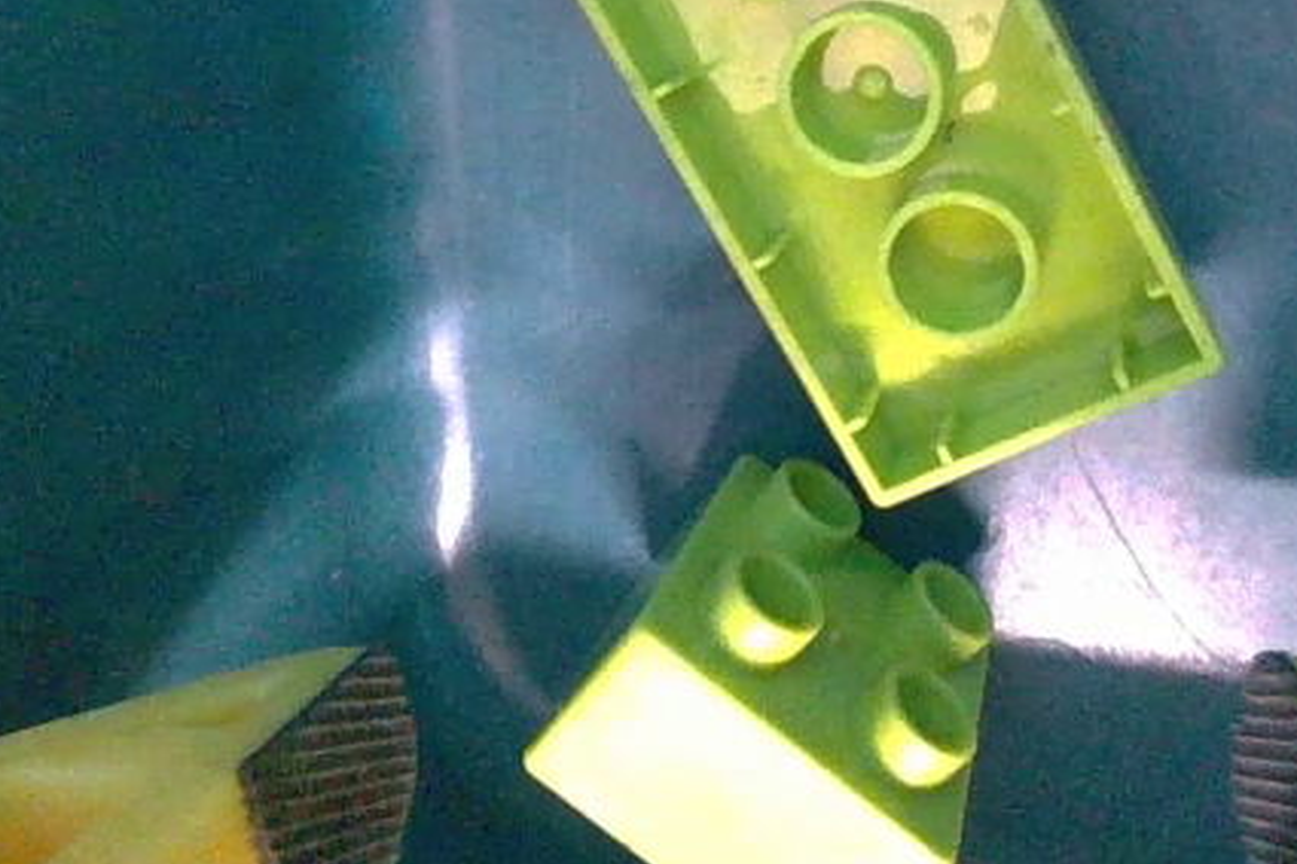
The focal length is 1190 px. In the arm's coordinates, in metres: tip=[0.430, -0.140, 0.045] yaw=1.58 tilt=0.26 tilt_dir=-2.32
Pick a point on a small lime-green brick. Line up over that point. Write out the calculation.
Small lime-green brick: at (779, 755)
Going straight down, the gripper lands at: (821, 715)
Offset right in the picture ~ -0.002 m
Offset up in the picture ~ -0.001 m
Picture right, in the arm's axes = (cos(yaw), sin(yaw)) = (cos(1.58), sin(1.58)) = (-0.009, 1.000)
Picture up, in the arm's axes = (-sin(yaw), cos(yaw)) = (-1.000, -0.009)
Move = offset right * picture right + offset up * picture up = -0.002 * (-0.009, 1.000) + (-0.001) * (-1.000, -0.009) = (0.001, -0.002) m
Target = tip + move = (0.430, -0.140) + (0.001, -0.002) = (0.431, -0.142) m
Length of the move = sqrt(0.001**2 + (-0.002)**2) = 0.002 m
Already lined up (within 0.02 m)? 0.002 < 0.02, so yes
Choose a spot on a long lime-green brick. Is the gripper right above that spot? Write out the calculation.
Long lime-green brick: at (852, 53)
Going straight down, the gripper lands at: (821, 715)
Offset right in the picture ~ -0.001 m
Offset up in the picture ~ 0.050 m
Picture right, in the arm's axes = (cos(yaw), sin(yaw)) = (cos(1.58), sin(1.58)) = (-0.009, 1.000)
Picture up, in the arm's axes = (-sin(yaw), cos(yaw)) = (-1.000, -0.009)
Move = offset right * picture right + offset up * picture up = -0.001 * (-0.009, 1.000) + 0.050 * (-1.000, -0.009) = (-0.050, -0.001) m
Target = tip + move = (0.430, -0.140) + (-0.050, -0.001) = (0.380, -0.141) m
Length of the move = sqrt((-0.050)**2 + (-0.001)**2) = 0.050 m
Lined up (within 0.02 m)? 0.050 >= 0.02, so no
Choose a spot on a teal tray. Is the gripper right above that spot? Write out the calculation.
Teal tray: at (138, 7)
Going straight down, the gripper lands at: (821, 715)
Offset right in the picture ~ -0.053 m
Offset up in the picture ~ 0.054 m
Picture right, in the arm's axes = (cos(yaw), sin(yaw)) = (cos(1.58), sin(1.58)) = (-0.009, 1.000)
Picture up, in the arm's axes = (-sin(yaw), cos(yaw)) = (-1.000, -0.009)
Move = offset right * picture right + offset up * picture up = -0.053 * (-0.009, 1.000) + 0.054 * (-1.000, -0.009) = (-0.054, -0.053) m
Target = tip + move = (0.430, -0.140) + (-0.054, -0.053) = (0.376, -0.193) m
Length of the move = sqrt((-0.054)**2 + (-0.053)**2) = 0.076 m
Lined up (within 0.02 m)? 0.076 >= 0.02, so no
